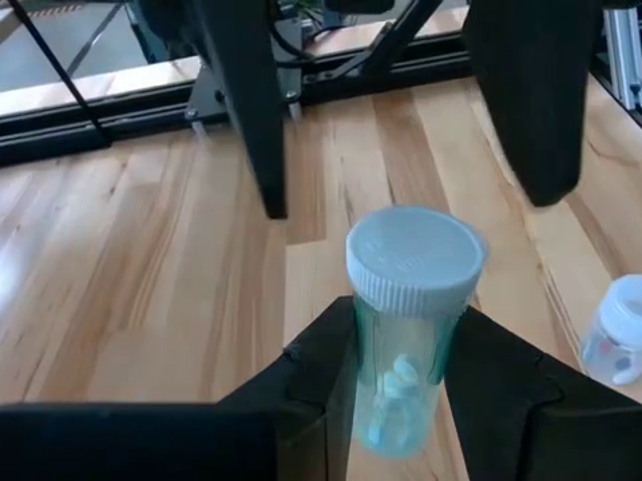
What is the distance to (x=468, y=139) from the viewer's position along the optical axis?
0.40m

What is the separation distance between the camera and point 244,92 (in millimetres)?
85

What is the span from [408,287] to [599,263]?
26.9 centimetres

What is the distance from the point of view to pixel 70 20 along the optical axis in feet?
10.78

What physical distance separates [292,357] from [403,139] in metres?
0.38

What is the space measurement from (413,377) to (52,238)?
16.99 inches

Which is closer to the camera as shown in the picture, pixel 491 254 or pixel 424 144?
pixel 491 254

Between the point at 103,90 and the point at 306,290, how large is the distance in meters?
0.46

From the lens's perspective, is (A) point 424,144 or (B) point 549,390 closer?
(B) point 549,390

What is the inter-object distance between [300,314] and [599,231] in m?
0.23

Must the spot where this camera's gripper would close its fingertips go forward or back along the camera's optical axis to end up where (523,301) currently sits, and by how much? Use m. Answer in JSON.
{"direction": "forward", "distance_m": 0.169}

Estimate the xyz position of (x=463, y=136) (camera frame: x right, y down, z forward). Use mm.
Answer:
(137, -100, 404)

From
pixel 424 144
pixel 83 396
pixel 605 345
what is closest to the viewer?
pixel 605 345

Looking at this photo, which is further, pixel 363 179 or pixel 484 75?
pixel 363 179

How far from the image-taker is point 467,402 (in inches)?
3.19

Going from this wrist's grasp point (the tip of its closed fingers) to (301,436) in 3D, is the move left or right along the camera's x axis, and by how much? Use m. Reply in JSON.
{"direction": "left", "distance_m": 0.024}

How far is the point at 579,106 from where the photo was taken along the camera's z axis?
0.244 ft

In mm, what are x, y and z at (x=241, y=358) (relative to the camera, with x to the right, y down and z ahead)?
(-53, 80, 298)

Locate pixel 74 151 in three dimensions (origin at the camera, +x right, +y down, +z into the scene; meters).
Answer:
(-0.282, -0.102, 0.528)

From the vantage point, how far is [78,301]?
0.37m

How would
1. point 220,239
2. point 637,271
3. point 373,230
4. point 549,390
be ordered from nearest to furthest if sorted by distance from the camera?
point 549,390 < point 373,230 < point 637,271 < point 220,239

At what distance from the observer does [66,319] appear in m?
0.36

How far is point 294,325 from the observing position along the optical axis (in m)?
0.31

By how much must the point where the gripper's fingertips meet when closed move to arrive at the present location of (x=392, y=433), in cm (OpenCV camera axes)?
(-0.3, 3.0, 0.3)

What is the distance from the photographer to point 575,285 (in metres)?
0.28

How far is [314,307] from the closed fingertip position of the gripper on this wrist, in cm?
20.8

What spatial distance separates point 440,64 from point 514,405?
1.545ft
